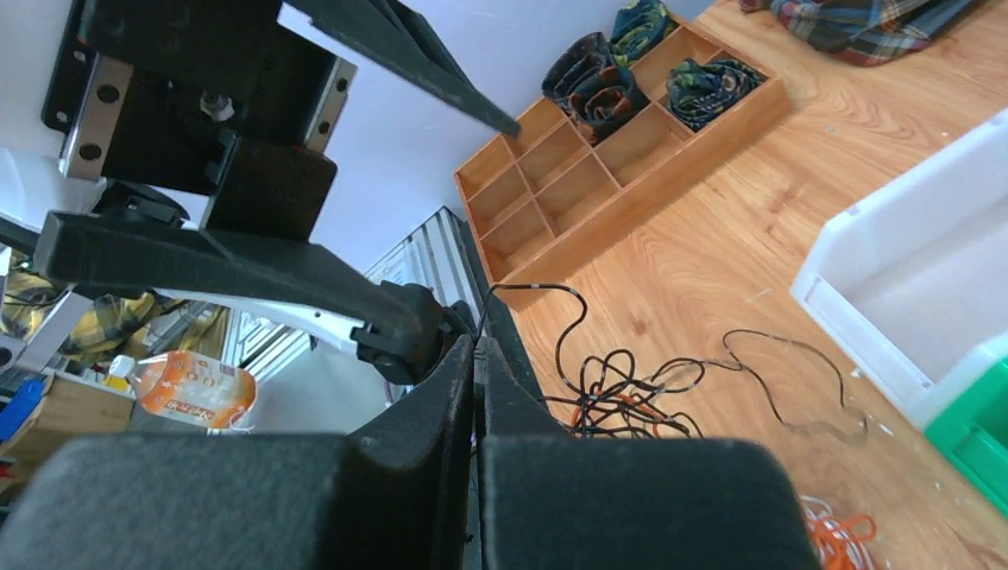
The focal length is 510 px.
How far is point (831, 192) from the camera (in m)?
0.43
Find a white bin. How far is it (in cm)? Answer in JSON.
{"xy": [901, 284], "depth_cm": 35.9}
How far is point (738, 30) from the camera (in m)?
0.59
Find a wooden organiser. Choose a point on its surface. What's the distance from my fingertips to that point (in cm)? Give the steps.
Where the fingertips would meet: at (478, 349), depth ≈ 14.9 cm
Wooden organiser: at (558, 195), depth ≈ 59.6 cm
Forward = object depth − fingertip depth = 59.6 − 14.9 = 44.7 cm
Right of the fingertips ≈ 7.4 cm
Down from the fingertips ≈ -12.0 cm
Total distance = √(forward² + right² + down²) = √(44.7² + 7.4² + (-12.0)²) = 46.9 cm
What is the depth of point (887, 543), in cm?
29.8
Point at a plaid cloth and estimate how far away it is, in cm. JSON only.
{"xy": [709, 88], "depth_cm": 49.6}
